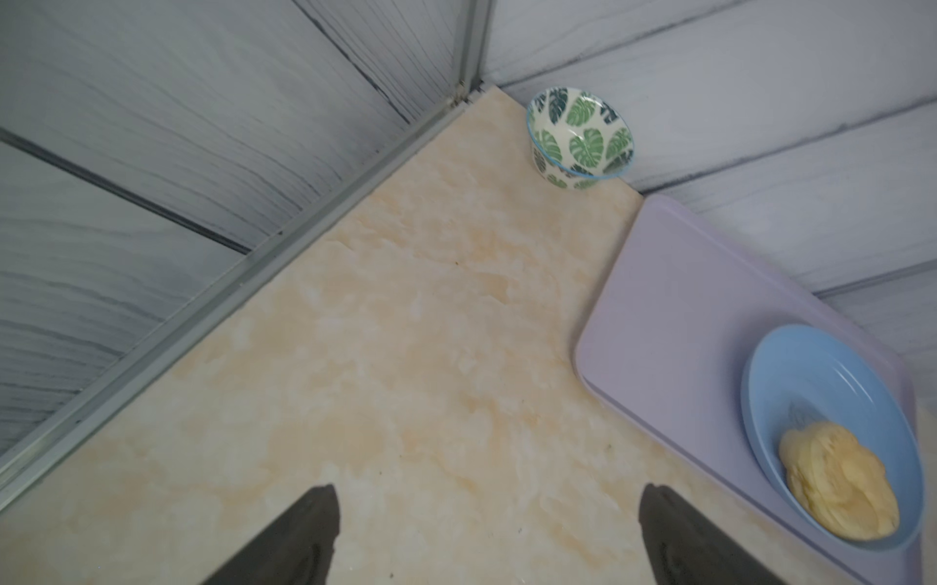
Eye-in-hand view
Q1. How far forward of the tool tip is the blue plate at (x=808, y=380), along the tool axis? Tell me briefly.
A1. Looks like 22.3 centimetres.

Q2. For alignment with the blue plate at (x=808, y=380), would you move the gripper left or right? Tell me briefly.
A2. Right, no doubt.

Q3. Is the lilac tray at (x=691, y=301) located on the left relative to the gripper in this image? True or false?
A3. False.

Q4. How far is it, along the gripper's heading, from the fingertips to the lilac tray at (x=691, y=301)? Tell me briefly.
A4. 26.8 centimetres ahead.

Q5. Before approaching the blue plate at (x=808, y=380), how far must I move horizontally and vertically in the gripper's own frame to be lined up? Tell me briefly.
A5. Shift 35.8 centimetres to the right and 13.7 centimetres down.

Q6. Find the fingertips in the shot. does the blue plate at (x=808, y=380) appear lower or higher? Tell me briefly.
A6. The blue plate at (x=808, y=380) is higher in the shot.

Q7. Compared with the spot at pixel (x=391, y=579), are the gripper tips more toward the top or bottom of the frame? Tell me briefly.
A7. The gripper tips are closer to the top edge than the spot at pixel (x=391, y=579).

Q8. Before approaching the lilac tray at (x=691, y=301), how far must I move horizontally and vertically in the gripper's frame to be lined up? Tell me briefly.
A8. Move 23.6 centimetres to the right and 7.0 centimetres down.

